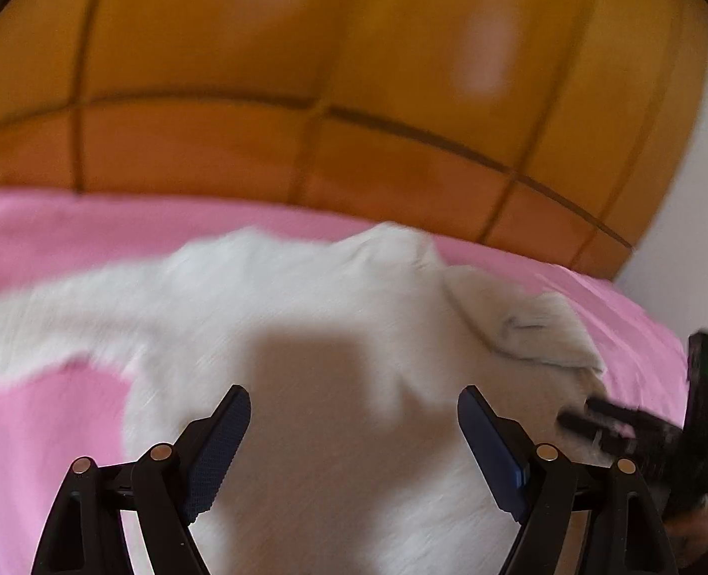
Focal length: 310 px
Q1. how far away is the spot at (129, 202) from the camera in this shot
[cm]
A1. 34.0

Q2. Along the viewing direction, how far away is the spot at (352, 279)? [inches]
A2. 11.7

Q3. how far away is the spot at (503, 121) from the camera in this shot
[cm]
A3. 44.4

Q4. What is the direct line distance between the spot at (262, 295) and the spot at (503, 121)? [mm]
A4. 498

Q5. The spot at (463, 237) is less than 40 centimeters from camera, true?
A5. no

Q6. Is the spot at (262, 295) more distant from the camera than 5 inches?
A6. yes

